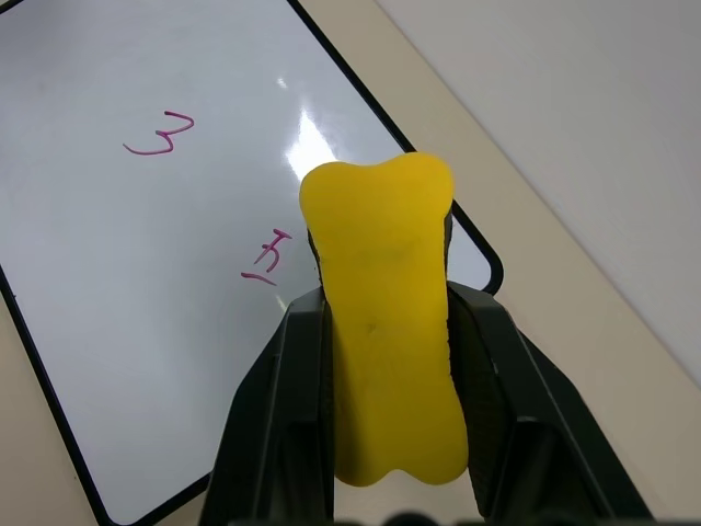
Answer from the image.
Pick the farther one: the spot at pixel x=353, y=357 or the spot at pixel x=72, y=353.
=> The spot at pixel x=72, y=353.
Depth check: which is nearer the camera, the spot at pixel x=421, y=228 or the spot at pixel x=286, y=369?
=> The spot at pixel x=286, y=369.
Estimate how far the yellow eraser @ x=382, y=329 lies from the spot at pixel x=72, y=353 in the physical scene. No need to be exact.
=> About 16 cm.
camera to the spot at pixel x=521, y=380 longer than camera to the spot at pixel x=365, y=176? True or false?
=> False.
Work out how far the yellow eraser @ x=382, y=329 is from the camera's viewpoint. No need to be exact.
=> About 8 cm.
